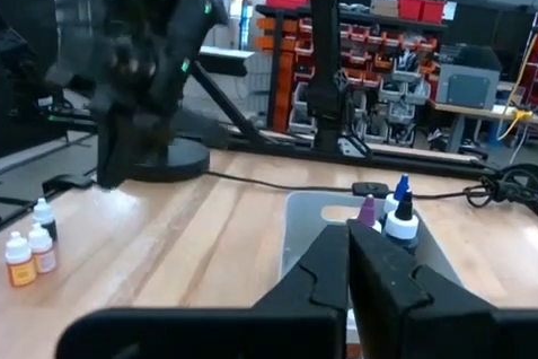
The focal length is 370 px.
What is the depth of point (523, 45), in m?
3.611
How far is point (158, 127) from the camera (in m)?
0.322
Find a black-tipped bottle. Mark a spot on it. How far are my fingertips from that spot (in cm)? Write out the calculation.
Where the fingertips would meet: at (346, 233), depth ≈ 10.9 cm
Black-tipped bottle: at (403, 222), depth ≈ 31.6 cm
Ahead = object depth − fingertip depth = 31.6 − 10.9 = 20.7 cm
Right of the fingertips ≈ 6.8 cm
Down from the fingertips ≈ 2.7 cm
Total distance = √(ahead² + right² + down²) = √(20.7² + 6.8² + 2.7²) = 22.0 cm
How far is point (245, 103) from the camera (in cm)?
277.3
